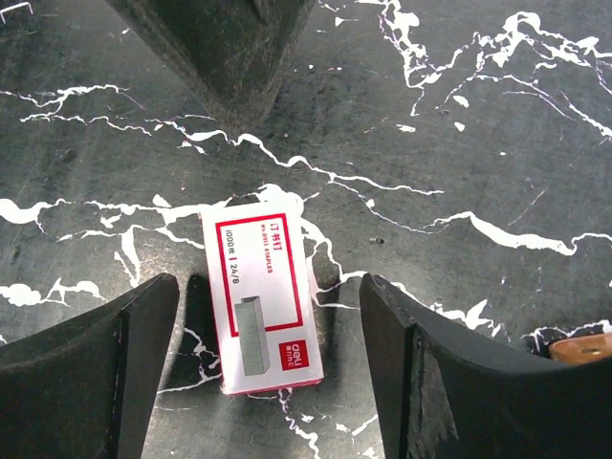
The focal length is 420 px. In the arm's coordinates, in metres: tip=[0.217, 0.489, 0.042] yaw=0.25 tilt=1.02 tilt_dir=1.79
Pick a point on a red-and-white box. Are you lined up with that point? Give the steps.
Red-and-white box: at (251, 231)
Spot straight below the gripper: (265, 283)
Error right in the image: about -0.005 m
Error up in the image: about 0.019 m
Image right, in the arm's axes = (cos(yaw), sin(yaw)) = (cos(0.25), sin(0.25)) = (0.969, 0.247)
Image up, in the arm's axes = (-sin(yaw), cos(yaw)) = (-0.247, 0.969)
Move = error right * image right + error up * image up = -0.005 * (0.969, 0.247) + 0.019 * (-0.247, 0.969) = (-0.010, 0.017) m
Target = tip + move = (0.217, 0.489) + (-0.010, 0.017) = (0.207, 0.506) m
Length of the move = sqrt((-0.010)^2 + 0.017^2) = 0.01972 m
Lined up (within 0.02 m)? 0.01972 < 0.02, so yes
